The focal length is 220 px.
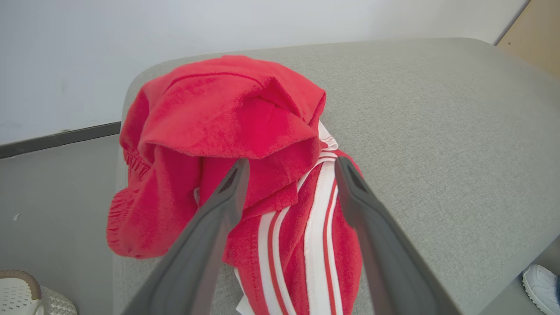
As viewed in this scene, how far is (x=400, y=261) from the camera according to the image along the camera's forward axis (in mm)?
62

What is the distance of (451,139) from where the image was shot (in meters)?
0.299

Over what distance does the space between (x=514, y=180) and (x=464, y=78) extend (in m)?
0.240

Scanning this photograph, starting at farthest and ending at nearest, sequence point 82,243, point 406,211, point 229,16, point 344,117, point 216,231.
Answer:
point 229,16 → point 82,243 → point 344,117 → point 406,211 → point 216,231

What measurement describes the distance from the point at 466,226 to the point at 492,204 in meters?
0.056

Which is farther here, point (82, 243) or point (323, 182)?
point (82, 243)

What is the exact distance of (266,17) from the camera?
0.591 m

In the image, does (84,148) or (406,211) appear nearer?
(406,211)

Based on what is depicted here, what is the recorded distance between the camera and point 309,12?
0.611 m

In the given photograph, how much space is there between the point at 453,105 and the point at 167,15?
63.9cm

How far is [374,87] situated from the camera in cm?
35.5

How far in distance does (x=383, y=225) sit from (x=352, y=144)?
209 mm

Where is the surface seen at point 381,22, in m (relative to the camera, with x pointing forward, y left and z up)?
(0.700, -0.337, 0.441)

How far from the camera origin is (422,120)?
0.314m

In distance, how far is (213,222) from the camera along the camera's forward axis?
0.244ft

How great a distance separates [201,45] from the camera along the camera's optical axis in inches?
23.65

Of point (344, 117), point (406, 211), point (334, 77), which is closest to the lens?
point (406, 211)

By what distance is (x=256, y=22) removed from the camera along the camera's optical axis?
594 mm

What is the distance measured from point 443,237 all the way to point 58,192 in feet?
2.467

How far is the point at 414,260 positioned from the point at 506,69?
67.7 cm

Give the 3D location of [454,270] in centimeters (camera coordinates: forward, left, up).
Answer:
(19.7, -16.5, -10.8)

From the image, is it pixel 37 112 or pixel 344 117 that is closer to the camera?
pixel 344 117

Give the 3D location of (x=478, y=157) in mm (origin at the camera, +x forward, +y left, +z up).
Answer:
(285, -271, -1)
